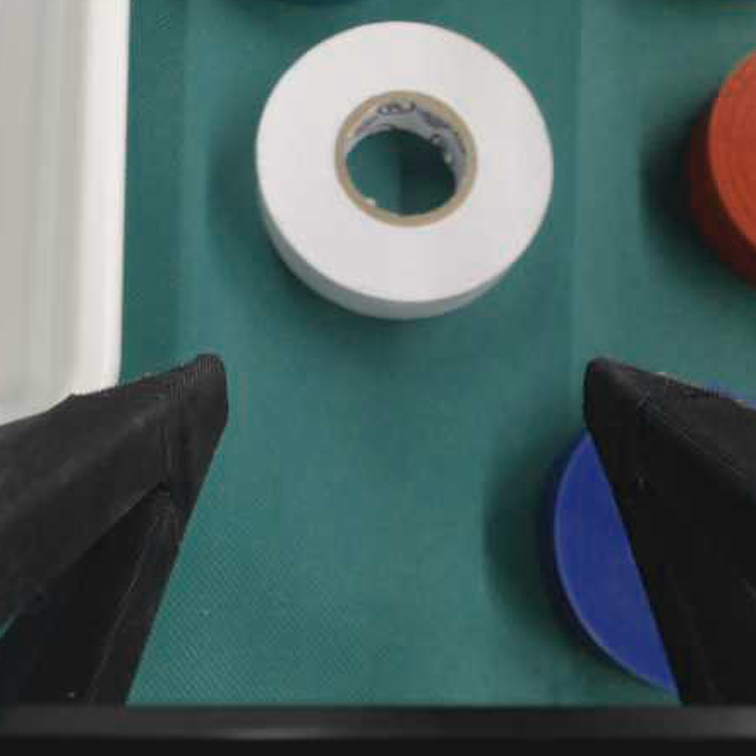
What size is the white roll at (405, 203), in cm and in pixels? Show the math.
Actual span ~ 7.7 cm
Edge pixels: (405, 23), (405, 318)
Span in the image = 318 - 23 = 295 px
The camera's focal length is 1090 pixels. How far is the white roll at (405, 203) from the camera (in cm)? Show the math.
Depth = focal length * actual span / span in the image = 1090 * 7.7 / 295 = 28.5 cm
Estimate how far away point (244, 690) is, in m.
0.261
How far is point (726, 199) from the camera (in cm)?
28.3
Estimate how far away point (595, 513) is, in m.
0.262
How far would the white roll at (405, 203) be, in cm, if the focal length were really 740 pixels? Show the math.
Depth = focal length * actual span / span in the image = 740 * 7.7 / 295 = 19.3 cm
